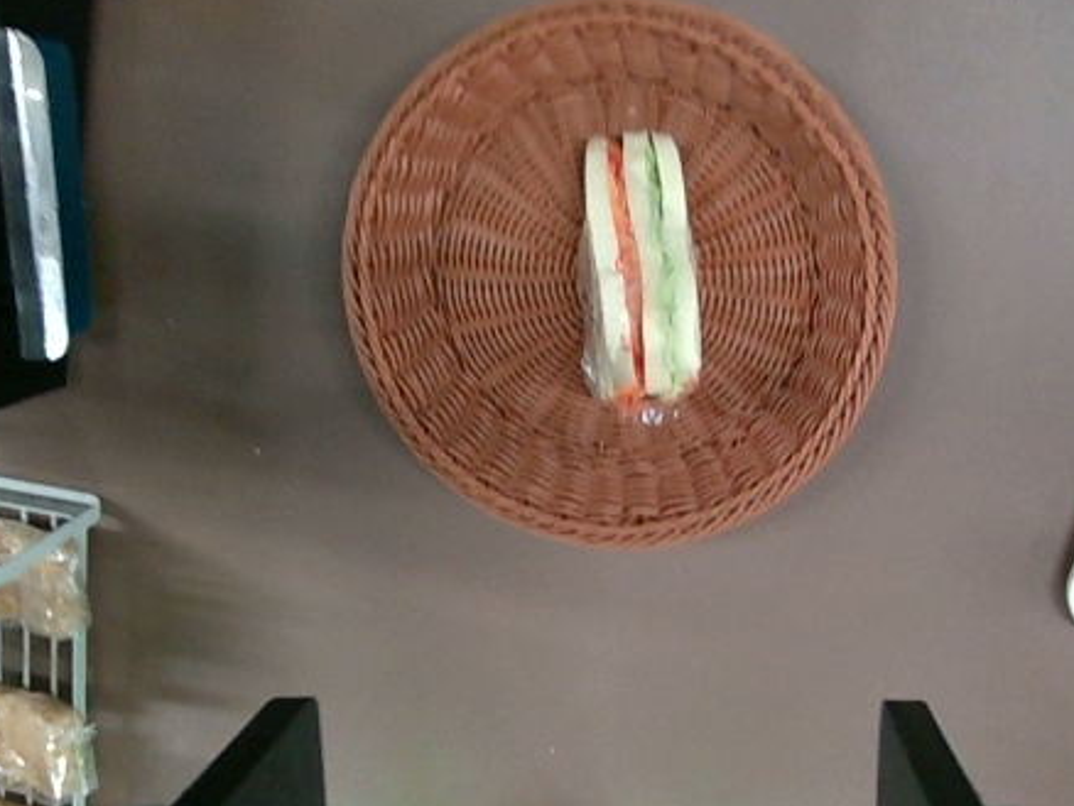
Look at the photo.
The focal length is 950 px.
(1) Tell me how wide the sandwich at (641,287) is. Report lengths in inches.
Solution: 2.1 in
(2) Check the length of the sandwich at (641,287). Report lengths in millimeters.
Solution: 142 mm
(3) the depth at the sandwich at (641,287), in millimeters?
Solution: 456 mm
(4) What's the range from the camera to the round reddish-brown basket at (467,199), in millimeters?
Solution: 540 mm
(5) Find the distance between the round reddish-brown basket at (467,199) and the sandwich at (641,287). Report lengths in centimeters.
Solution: 14.5 cm
